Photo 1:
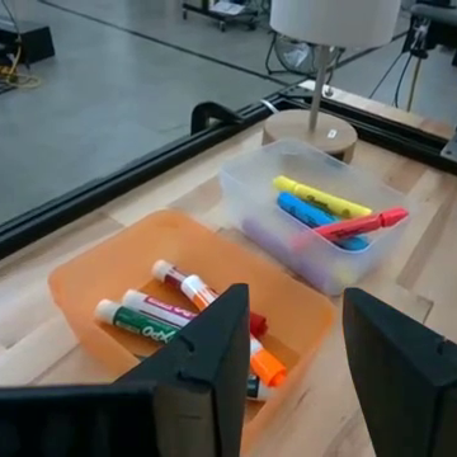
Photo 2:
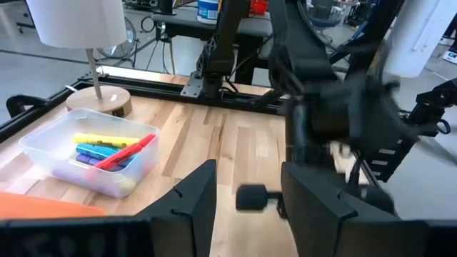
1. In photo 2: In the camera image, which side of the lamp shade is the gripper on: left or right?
Right
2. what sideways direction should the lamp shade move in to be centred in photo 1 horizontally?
Left
